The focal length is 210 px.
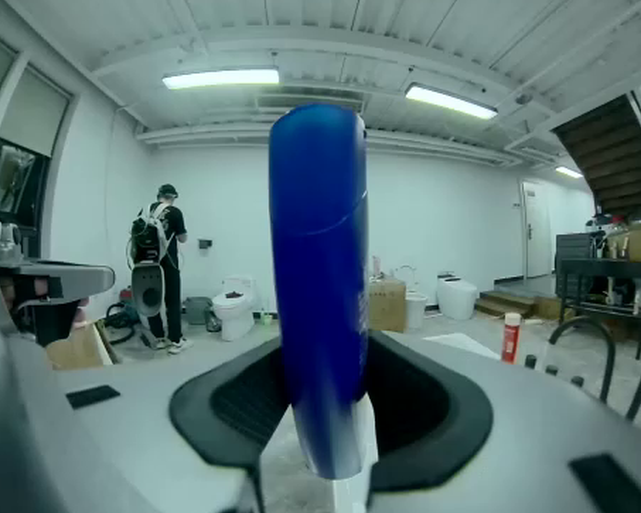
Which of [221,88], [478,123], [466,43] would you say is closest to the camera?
[466,43]

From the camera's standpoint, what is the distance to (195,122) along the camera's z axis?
2.417 m

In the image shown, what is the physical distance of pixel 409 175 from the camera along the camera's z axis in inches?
118.94

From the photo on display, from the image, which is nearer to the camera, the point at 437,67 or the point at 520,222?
the point at 437,67

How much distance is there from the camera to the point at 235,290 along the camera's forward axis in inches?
100.06

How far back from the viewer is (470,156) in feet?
9.457

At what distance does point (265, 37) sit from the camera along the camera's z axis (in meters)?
1.165

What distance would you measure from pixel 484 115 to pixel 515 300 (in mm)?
2634

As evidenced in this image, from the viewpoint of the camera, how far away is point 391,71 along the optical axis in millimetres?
1666

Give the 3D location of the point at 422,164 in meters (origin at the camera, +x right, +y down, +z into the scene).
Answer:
(1.662, -1.463, 3.026)

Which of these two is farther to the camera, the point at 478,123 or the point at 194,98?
the point at 478,123

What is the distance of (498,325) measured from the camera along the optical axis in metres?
2.223

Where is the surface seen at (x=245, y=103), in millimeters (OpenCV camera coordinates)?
(-1031, -1990, 2314)

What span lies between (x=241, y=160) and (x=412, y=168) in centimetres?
267.1

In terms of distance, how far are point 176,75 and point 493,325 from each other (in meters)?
4.543

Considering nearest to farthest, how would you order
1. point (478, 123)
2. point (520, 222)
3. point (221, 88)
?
point (221, 88), point (478, 123), point (520, 222)

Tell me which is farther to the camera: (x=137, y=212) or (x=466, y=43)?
(x=137, y=212)

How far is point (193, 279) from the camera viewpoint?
2919mm

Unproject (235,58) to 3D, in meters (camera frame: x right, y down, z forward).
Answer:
(-0.888, -1.927, 1.503)

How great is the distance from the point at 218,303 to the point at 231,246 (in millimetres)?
1050

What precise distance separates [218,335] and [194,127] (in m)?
2.665

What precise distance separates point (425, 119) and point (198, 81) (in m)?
2.966

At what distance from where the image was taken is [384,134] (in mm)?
2484
